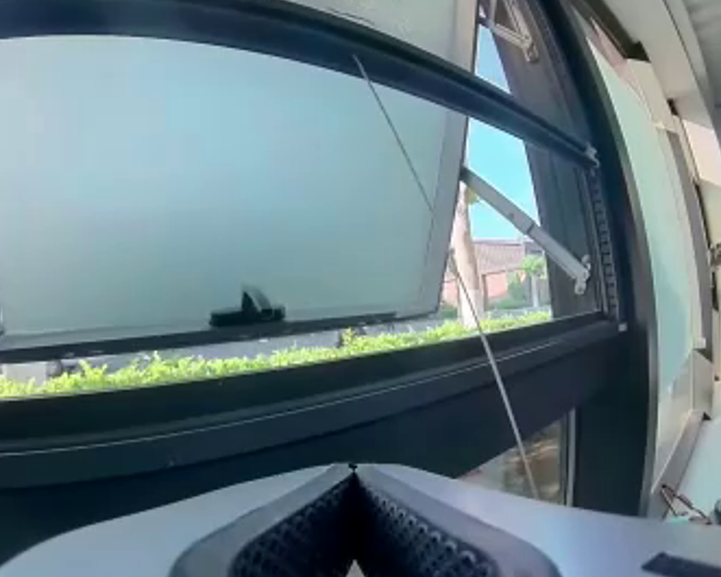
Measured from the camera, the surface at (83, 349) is 37.1 cm away.
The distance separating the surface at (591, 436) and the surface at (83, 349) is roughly 79.0 cm.
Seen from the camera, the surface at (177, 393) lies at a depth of 13.2 cm.
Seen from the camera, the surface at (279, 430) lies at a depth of 14.4 cm.
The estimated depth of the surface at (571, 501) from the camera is 47.5 cm.
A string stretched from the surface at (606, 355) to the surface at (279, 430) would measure 42.5 cm.
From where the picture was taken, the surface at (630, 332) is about 39.9 cm away.
